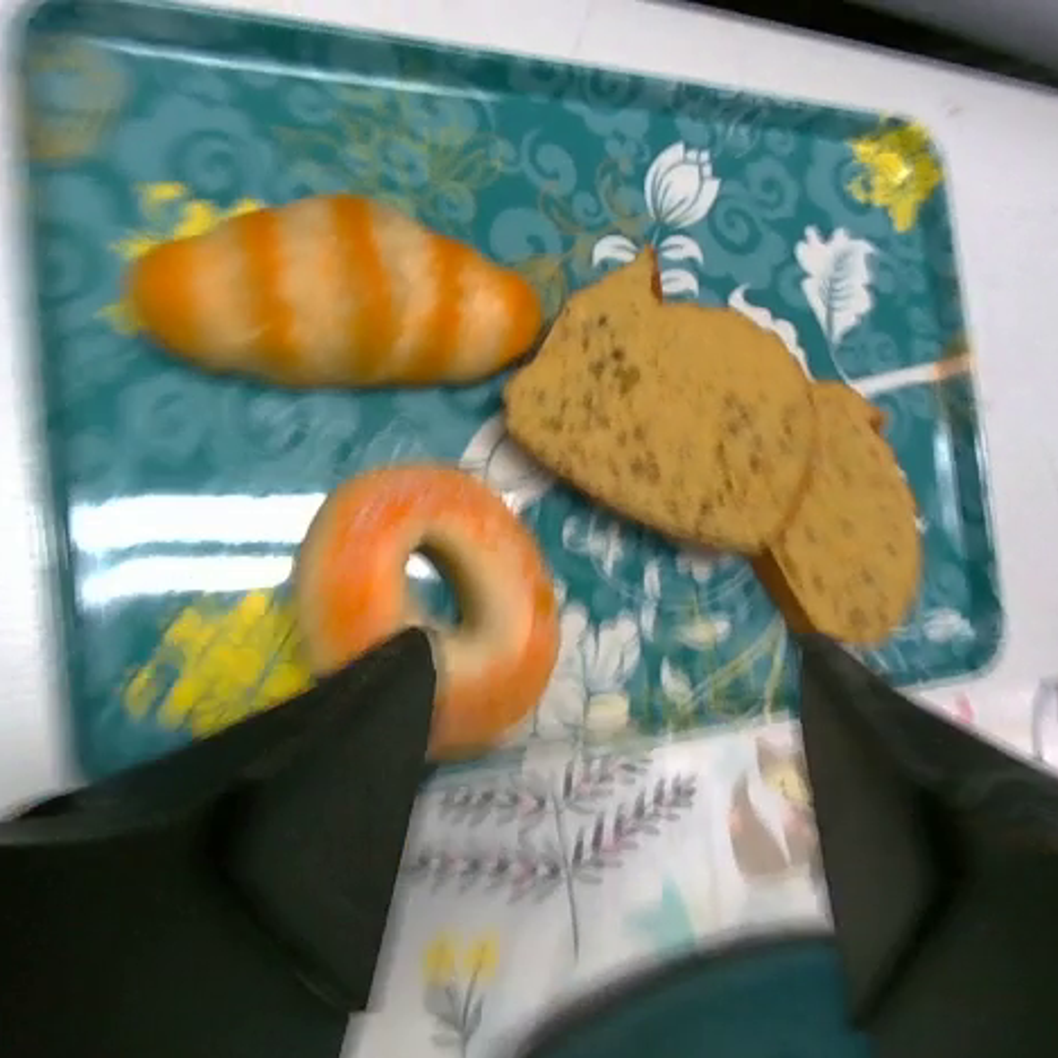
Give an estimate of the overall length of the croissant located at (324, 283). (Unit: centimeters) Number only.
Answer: 12.9
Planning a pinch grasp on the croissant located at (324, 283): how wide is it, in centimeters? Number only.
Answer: 6.1
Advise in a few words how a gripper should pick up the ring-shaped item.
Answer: Pinch gently across its ring
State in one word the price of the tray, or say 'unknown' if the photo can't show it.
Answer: Unknown
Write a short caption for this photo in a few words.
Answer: Bread items on a floral tray
